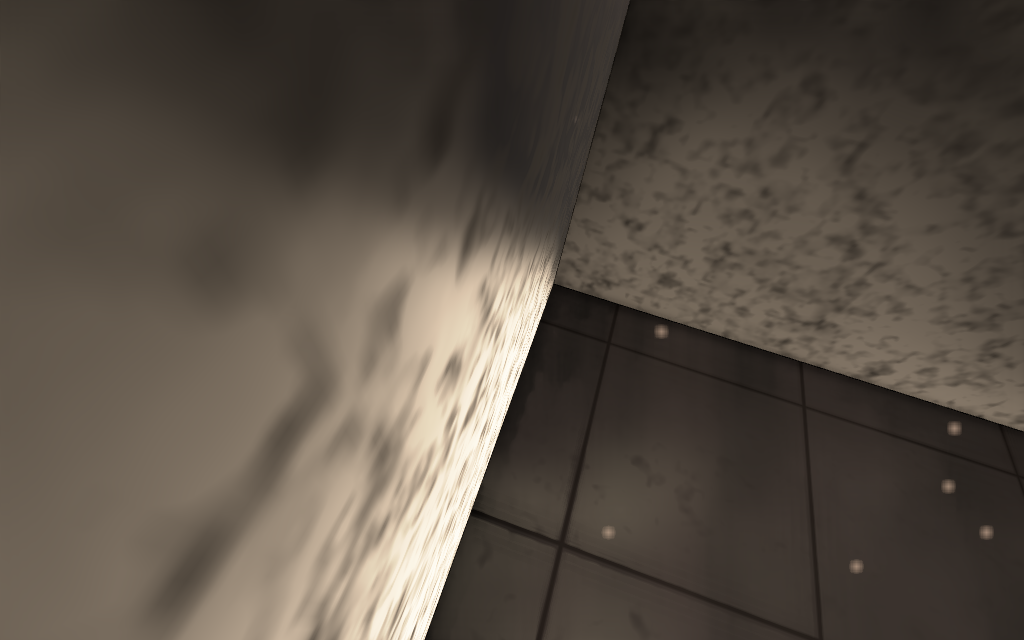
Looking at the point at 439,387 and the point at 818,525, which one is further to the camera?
the point at 818,525

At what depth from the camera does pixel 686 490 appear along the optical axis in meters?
0.80

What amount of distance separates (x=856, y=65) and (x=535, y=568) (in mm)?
831

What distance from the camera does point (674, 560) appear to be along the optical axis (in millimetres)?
730

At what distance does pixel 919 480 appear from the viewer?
2.797 ft

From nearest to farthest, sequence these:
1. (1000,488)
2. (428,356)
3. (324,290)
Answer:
(324,290)
(428,356)
(1000,488)

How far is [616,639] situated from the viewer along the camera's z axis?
0.66 meters

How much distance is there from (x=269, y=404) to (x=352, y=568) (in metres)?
0.11

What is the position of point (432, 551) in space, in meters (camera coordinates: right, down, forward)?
(-0.070, 0.204, 0.389)

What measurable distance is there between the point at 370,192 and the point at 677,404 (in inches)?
35.75

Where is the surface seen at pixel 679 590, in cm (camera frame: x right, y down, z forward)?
(26.8, 43.3, 70.6)

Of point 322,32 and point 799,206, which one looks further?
point 799,206

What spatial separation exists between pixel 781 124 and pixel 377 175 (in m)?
0.73

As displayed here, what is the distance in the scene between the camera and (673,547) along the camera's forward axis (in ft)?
2.43

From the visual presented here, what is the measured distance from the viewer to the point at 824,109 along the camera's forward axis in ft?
1.97

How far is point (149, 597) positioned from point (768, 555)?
36.00 inches

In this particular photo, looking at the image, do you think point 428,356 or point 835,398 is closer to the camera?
point 428,356

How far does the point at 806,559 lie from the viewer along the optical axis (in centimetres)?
75.1

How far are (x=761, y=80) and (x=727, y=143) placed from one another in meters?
0.10

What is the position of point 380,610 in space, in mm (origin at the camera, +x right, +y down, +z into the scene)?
(-71, 158, 240)

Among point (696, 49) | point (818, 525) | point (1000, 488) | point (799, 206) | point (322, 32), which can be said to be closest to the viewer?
point (322, 32)

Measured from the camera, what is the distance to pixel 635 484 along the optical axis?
79.5 centimetres

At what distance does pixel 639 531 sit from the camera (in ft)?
2.46
